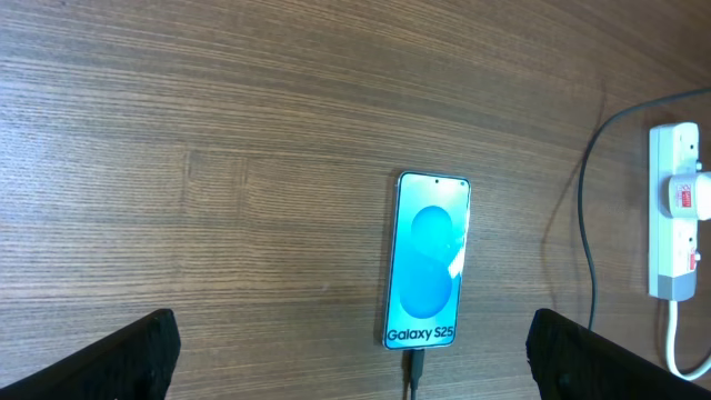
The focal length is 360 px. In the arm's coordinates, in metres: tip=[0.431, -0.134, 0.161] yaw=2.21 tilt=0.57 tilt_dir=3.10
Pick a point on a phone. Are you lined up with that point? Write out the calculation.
Phone: pixel (430, 229)
Spot straight below the gripper: (263, 241)
Error right in the picture ~ 0.136 m
Error up in the picture ~ 0.006 m
Picture right, in the arm's axes = (cos(yaw), sin(yaw)) = (cos(2.21), sin(2.21)) = (-0.597, 0.803)
Picture up, in the arm's axes = (-sin(yaw), cos(yaw)) = (-0.803, -0.597)
Move = error right * picture right + error up * picture up = 0.136 * (-0.597, 0.803) + 0.006 * (-0.803, -0.597) = (-0.086, 0.106) m
New position = tip + move = (0.431, -0.134) + (-0.086, 0.106) = (0.345, -0.028) m
Length of the move = sqrt((-0.086)**2 + 0.106**2) = 0.136 m
Lined up (within 0.02 m)? 0.136 >= 0.02, so no
